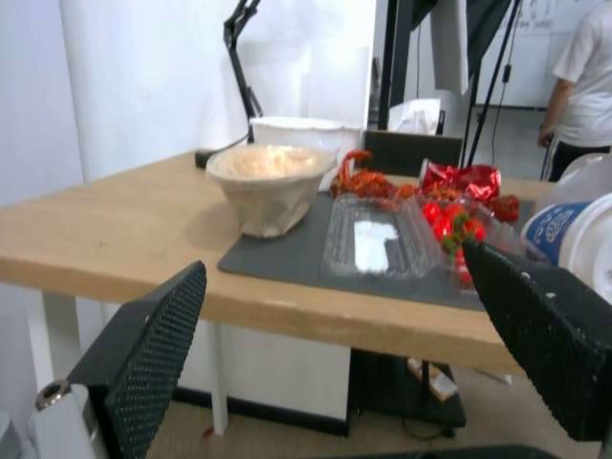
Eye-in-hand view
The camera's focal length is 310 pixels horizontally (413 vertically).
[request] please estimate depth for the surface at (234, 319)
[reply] I'd estimate 0.28 m.
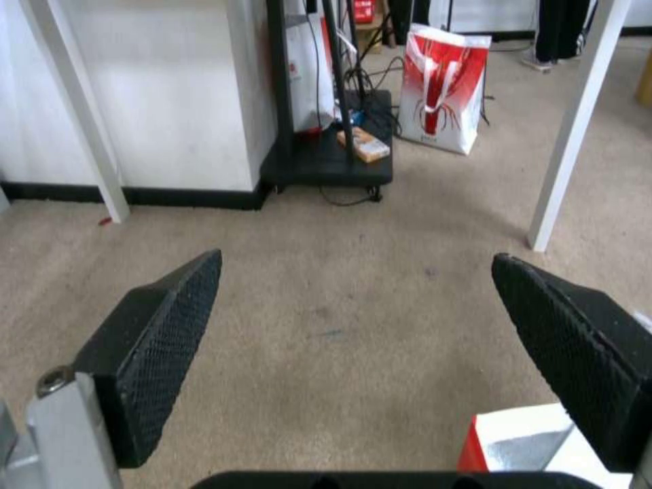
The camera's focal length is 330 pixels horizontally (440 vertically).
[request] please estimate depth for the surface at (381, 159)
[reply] I'd estimate 1.04 m.
